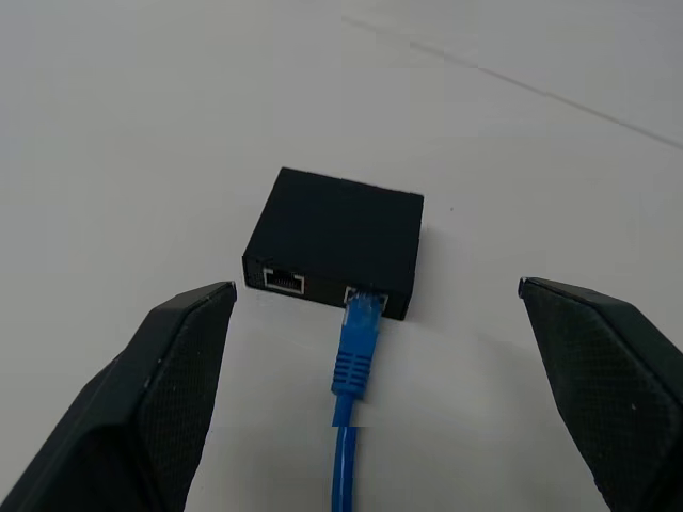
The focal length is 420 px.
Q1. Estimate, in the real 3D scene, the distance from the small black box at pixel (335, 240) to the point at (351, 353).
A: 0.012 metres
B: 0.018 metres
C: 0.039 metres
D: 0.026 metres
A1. C

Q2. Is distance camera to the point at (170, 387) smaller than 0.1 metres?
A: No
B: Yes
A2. B

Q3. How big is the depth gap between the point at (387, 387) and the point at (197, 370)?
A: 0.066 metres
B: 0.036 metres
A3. A

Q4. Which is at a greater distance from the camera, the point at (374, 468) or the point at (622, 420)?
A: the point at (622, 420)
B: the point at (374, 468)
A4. B

